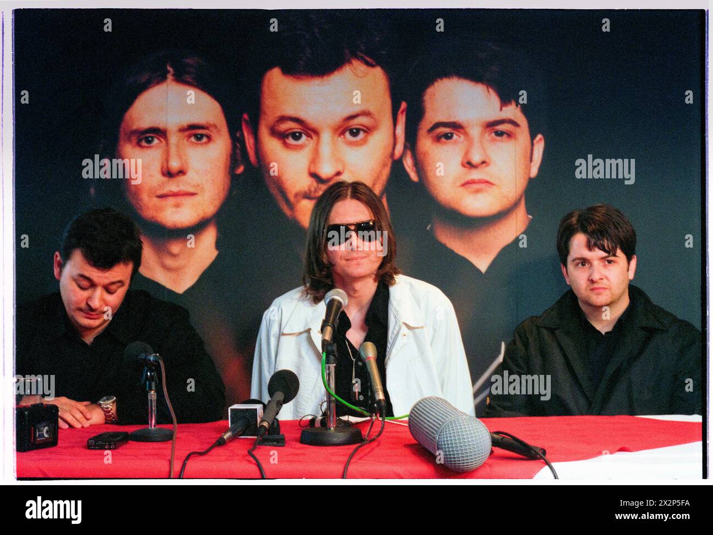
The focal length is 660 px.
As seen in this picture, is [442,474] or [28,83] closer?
[442,474]

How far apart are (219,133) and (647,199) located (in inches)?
111

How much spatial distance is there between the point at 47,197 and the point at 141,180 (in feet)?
1.98

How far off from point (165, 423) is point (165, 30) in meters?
2.48

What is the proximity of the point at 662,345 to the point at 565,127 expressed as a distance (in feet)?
5.03

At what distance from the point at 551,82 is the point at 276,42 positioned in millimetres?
1815

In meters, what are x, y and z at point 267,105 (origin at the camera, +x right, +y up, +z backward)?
(-0.58, 1.06, -4.30)

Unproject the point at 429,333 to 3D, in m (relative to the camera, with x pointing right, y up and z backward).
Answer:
(0.45, -0.40, -4.06)

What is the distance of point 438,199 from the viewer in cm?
432

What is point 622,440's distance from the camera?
116 inches

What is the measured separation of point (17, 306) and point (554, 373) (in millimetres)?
3408

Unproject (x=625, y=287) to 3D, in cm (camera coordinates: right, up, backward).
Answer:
(173, -13, -423)

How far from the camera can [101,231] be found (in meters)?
4.27

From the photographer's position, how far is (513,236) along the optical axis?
4.32 m

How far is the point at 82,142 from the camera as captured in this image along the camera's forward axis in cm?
425

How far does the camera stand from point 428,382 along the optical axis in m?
3.95

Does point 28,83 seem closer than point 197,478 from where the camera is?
No

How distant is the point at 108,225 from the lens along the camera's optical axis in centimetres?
426

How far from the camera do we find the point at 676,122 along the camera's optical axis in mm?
4325

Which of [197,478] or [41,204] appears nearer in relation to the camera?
[197,478]

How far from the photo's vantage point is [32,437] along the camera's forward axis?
2805 millimetres
